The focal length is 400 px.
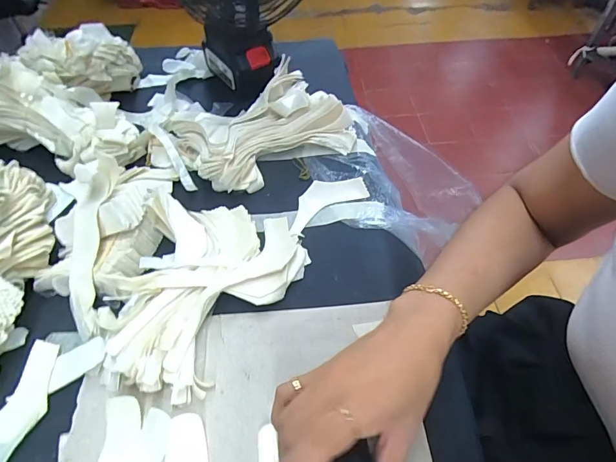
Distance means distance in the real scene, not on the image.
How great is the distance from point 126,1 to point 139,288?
7.942 ft

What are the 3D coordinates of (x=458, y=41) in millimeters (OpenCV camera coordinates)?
(801, -1006, 2113)

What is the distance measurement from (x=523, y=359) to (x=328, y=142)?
1.033ft

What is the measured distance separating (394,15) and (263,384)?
230.8 cm

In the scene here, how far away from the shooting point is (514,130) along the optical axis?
5.657ft

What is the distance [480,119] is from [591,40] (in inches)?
23.34

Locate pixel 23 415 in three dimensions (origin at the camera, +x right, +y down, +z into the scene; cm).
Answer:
(-22.3, 14.5, 31.1)

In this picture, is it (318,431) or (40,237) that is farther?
(40,237)

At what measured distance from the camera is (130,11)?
7.288 feet

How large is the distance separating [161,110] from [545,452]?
1.822 ft

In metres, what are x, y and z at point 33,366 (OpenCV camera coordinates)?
(-0.228, 0.113, 0.331)

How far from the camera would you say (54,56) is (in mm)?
515

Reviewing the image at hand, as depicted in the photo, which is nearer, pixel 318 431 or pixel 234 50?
pixel 318 431

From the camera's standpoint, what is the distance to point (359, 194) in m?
0.438

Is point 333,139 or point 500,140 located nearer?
point 333,139

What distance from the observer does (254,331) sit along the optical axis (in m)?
0.352

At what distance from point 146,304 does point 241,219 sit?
0.407 feet

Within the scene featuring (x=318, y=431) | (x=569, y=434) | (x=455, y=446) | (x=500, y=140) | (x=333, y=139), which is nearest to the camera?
(x=318, y=431)

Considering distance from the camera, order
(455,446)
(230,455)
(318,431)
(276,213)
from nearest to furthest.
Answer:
(318,431), (230,455), (455,446), (276,213)

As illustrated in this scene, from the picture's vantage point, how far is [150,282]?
34.8 centimetres

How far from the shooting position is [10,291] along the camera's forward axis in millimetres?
327

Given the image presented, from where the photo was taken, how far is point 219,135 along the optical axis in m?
0.432

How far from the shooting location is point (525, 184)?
37.4 centimetres
